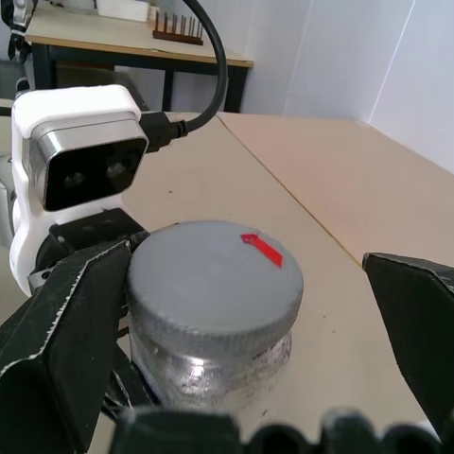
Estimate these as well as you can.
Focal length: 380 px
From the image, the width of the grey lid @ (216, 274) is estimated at 4 cm.
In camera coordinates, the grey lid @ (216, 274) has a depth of 10 cm.
